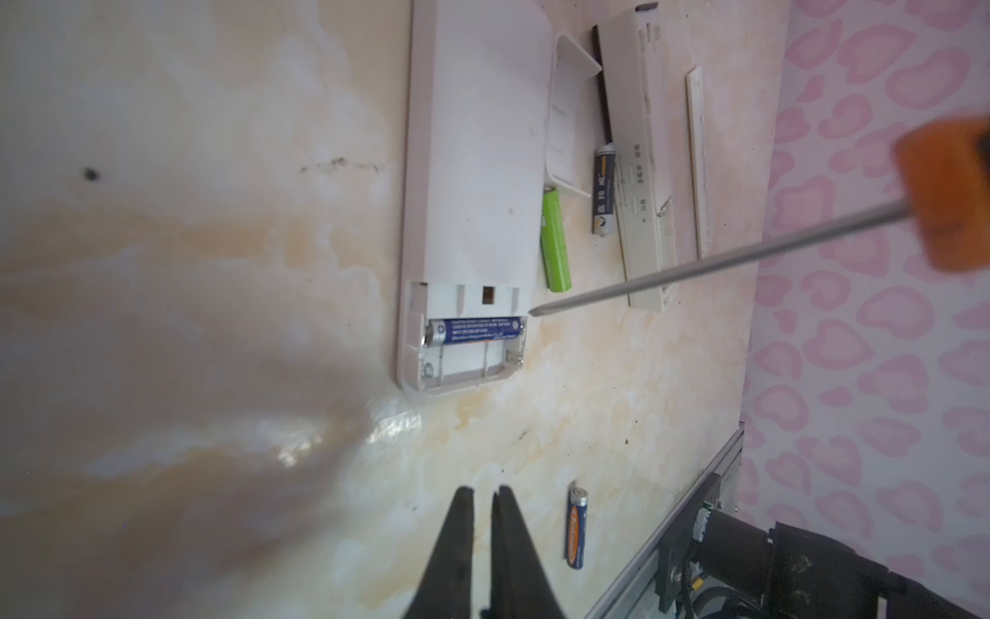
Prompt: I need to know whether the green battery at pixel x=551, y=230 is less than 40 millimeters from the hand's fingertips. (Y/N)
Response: N

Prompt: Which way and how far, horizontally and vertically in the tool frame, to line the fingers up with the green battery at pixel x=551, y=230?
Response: 33 millimeters to the right / 48 millimeters up

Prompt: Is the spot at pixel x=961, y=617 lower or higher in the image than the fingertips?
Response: lower

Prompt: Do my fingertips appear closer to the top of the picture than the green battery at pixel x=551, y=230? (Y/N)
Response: N

